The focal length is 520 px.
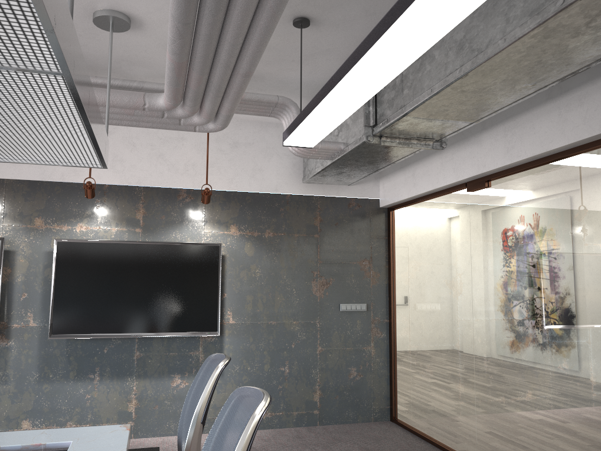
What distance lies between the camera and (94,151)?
3134 millimetres

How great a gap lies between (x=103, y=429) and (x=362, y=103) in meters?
2.20

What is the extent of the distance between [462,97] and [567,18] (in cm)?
97

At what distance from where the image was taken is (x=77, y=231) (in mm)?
5251

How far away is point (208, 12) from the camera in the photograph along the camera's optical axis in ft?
8.09

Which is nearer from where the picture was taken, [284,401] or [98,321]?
[98,321]

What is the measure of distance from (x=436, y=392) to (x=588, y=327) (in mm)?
2040

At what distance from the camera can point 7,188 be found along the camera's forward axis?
5.12 metres

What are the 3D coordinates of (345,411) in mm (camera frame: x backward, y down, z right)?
(-5802, 2057, 500)

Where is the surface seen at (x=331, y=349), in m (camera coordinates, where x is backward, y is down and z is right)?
(-5.83, 1.38, 0.35)

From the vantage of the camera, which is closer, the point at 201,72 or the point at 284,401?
the point at 201,72

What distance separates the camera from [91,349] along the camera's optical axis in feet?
17.0

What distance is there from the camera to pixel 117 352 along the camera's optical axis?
206 inches

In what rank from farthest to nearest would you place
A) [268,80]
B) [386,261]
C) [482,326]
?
[386,261] > [268,80] > [482,326]

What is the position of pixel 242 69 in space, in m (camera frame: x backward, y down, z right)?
(-3.13, -0.93, -0.34)

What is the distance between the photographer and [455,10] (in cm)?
177

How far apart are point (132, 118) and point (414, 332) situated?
349cm

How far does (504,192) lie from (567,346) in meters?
1.28

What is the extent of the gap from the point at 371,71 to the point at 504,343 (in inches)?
108

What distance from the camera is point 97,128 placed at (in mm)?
2843

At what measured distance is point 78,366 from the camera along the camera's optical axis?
512cm

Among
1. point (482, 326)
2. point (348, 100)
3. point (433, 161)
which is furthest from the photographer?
point (433, 161)

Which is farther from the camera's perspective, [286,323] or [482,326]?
[286,323]
